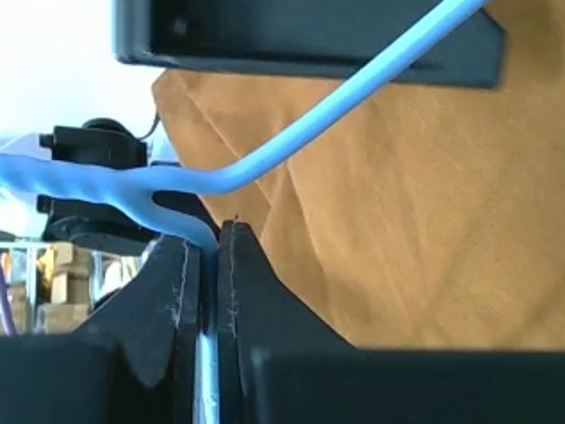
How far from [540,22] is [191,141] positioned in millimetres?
269

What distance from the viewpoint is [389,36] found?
15.7 cm

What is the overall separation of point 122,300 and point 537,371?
7.1 cm

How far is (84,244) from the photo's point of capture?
494 mm

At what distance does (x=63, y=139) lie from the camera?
19.50 inches

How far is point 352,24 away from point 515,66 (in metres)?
0.07

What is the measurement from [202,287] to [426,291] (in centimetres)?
15.9

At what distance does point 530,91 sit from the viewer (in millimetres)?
201

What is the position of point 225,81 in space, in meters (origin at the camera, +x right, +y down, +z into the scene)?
(-0.034, -0.078, 0.411)

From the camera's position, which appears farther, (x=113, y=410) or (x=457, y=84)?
(x=457, y=84)

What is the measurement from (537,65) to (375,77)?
70mm

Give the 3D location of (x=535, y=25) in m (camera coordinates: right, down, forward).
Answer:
(0.070, -0.052, 0.196)

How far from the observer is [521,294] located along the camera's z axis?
0.21m

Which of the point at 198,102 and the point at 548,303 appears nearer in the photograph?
the point at 548,303

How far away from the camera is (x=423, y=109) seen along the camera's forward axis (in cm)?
24.4

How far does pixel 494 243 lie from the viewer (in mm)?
225

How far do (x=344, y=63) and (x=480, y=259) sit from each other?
0.323 ft

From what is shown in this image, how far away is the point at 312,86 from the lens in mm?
337

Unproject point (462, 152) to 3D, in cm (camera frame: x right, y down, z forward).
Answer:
(5.8, -2.0, 23.0)

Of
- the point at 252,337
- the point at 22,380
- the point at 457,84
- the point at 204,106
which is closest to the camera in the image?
the point at 22,380

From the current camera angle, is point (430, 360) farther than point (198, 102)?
No

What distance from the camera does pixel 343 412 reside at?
34 millimetres

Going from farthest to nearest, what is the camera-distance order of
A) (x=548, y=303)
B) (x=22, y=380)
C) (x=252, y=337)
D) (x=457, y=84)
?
(x=548, y=303), (x=457, y=84), (x=252, y=337), (x=22, y=380)
